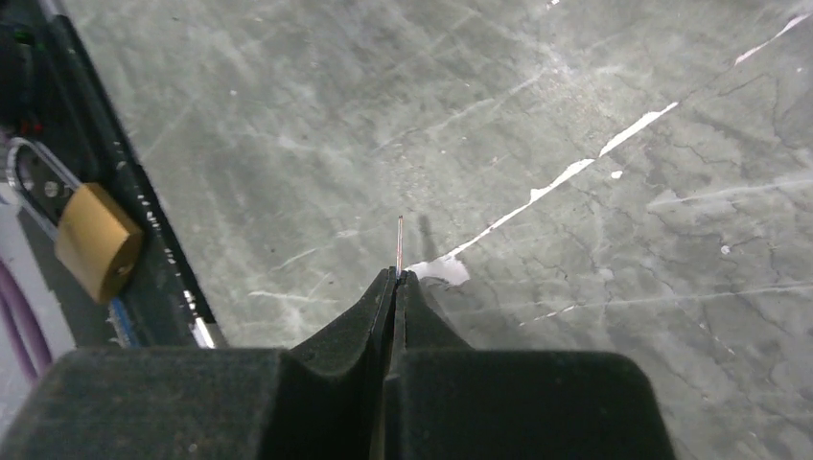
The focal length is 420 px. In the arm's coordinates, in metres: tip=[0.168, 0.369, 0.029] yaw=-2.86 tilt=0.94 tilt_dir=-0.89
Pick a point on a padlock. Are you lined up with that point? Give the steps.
Padlock: at (97, 237)
Spot straight below the gripper: (417, 274)
Error right in the image ≈ -0.190 m
Error up in the image ≈ 0.010 m
Image right, in the arm's axes = (cos(yaw), sin(yaw)) = (cos(-2.86), sin(-2.86)) = (-0.961, -0.278)
Image up, in the arm's axes = (-sin(yaw), cos(yaw)) = (0.278, -0.961)
Move = error right × image right + error up × image up = -0.190 × (-0.961, -0.278) + 0.010 × (0.278, -0.961) = (0.185, 0.043) m
New position = tip + move = (0.168, 0.369) + (0.185, 0.043) = (0.353, 0.412) m
Length of the move = √(0.185² + 0.043²) = 0.190 m
Lined up (within 0.02 m)? 0.190 ≥ 0.02, so no
